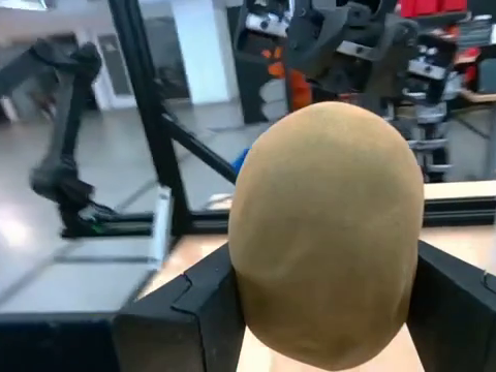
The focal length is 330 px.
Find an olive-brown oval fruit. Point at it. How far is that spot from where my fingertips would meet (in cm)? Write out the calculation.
Where the fingertips would meet: pixel (319, 244), depth: about 10.9 cm
Olive-brown oval fruit: pixel (328, 216), depth: about 6.7 cm
Ahead = object depth - fingertip depth = 6.7 - 10.9 = -4.2 cm
Right of the fingertips: about -0.2 cm
Down from the fingertips: about -1.3 cm
Straight-line distance = sqrt(ahead^2 + right^2 + down^2) = sqrt((-4.2)^2 + (-0.2)^2 + (-1.3)^2) = 4.4 cm
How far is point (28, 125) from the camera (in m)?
4.735
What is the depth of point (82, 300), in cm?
183.1
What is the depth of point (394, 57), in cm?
25.3
